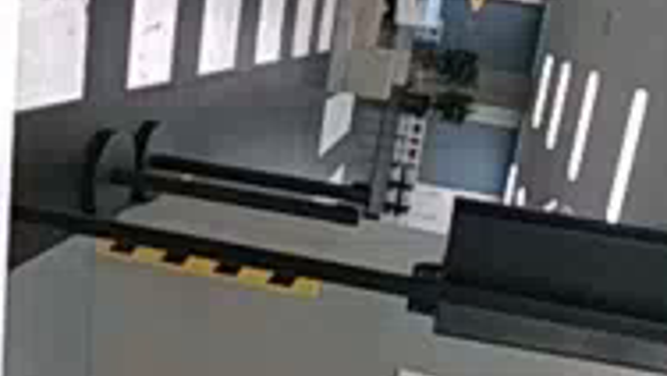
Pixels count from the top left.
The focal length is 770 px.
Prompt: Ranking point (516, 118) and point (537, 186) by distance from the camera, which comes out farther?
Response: Point (516, 118).

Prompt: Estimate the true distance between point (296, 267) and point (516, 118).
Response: 10.88 m.

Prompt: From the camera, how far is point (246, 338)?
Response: 2.55 m.

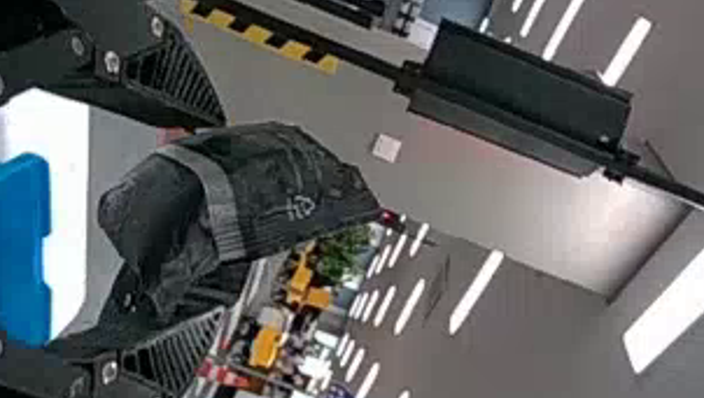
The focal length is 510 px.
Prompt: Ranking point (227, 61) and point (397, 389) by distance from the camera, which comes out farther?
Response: Point (397, 389).

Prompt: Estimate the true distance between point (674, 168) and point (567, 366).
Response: 1.32 m.

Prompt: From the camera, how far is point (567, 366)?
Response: 2.96 m.

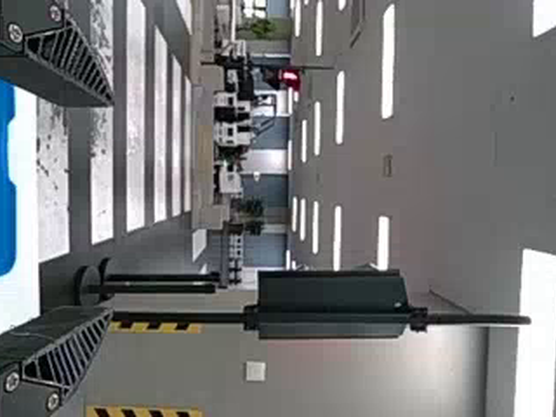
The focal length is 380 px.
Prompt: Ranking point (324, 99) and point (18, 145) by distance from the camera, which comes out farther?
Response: Point (324, 99).

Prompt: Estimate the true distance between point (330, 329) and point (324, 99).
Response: 6.68 m.

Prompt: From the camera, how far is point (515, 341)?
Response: 2.27 m.

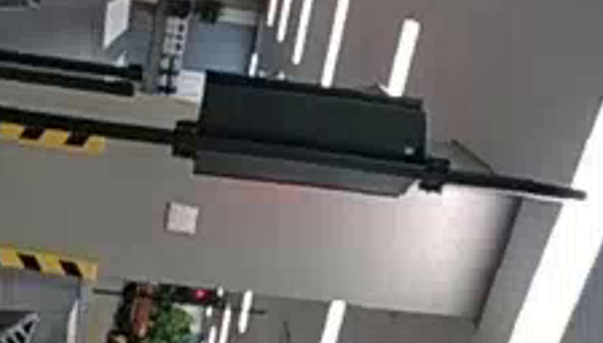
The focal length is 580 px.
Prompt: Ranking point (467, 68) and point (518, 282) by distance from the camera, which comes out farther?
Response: Point (467, 68).

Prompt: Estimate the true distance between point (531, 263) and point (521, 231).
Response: 0.17 m.

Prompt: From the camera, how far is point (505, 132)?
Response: 2.91 m.

